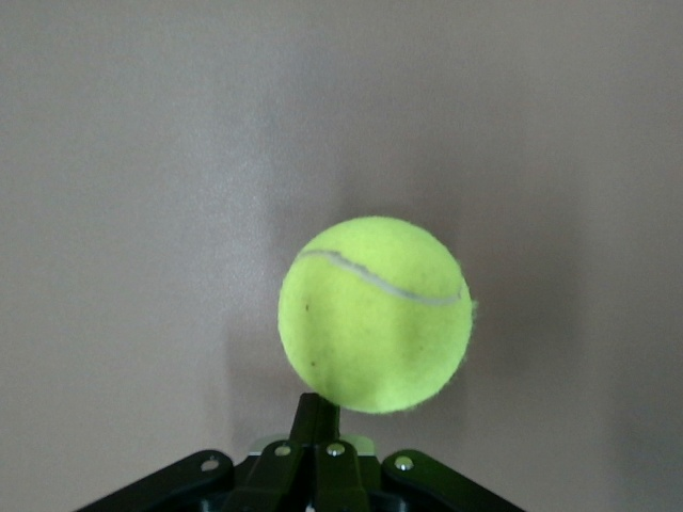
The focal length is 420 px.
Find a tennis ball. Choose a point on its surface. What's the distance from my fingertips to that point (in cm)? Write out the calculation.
Where the fingertips would meet: at (318, 416), depth ≈ 16.4 cm
Tennis ball: at (376, 306), depth ≈ 11.9 cm
Ahead = object depth − fingertip depth = 11.9 − 16.4 = -4.5 cm
Right of the fingertips ≈ 1.9 cm
Down from the fingertips ≈ -4.9 cm
Distance = √(ahead² + right² + down²) = √((-4.5)² + 1.9² + (-4.9)²) = 6.9 cm
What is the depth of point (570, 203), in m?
0.170
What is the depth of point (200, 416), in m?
0.176
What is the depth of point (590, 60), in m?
0.167
